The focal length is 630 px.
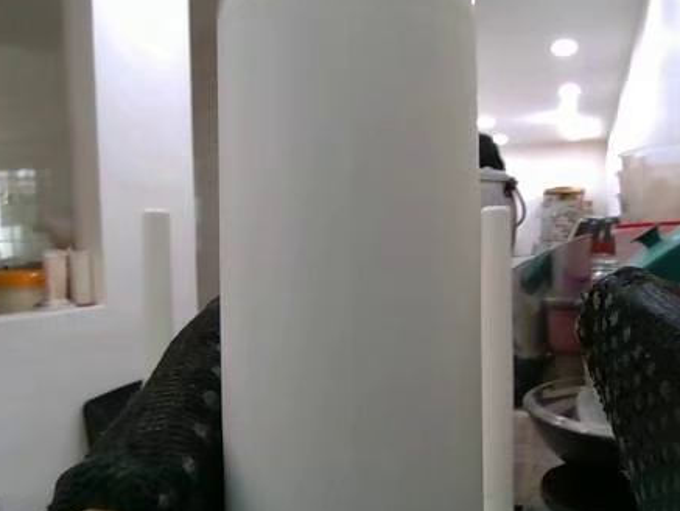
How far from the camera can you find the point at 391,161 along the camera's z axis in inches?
2.52

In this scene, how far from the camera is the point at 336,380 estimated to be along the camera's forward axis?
0.205 ft

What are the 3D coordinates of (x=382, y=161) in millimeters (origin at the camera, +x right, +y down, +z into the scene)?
(4, -9, 64)

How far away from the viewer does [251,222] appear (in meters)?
0.07

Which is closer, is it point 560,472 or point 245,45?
point 245,45

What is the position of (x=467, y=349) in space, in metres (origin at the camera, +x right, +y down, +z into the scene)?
(0.014, 0.011, 0.069)

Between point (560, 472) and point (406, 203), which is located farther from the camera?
point (560, 472)

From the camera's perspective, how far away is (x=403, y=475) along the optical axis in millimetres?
63

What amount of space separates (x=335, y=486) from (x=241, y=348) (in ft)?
0.06

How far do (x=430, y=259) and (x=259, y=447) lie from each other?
0.03m

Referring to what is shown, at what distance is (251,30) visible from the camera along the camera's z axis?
0.07 meters

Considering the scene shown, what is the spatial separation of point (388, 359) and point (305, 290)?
11 mm

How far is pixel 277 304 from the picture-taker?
0.211 ft

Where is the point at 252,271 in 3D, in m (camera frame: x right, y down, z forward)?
(-0.009, 0.002, 0.066)

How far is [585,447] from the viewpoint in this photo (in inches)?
31.99

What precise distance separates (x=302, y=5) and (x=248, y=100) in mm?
11

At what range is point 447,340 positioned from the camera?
0.219 feet

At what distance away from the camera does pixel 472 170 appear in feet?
0.23

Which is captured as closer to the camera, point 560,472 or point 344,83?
point 344,83

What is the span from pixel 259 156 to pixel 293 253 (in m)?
0.01

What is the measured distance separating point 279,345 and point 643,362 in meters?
0.04
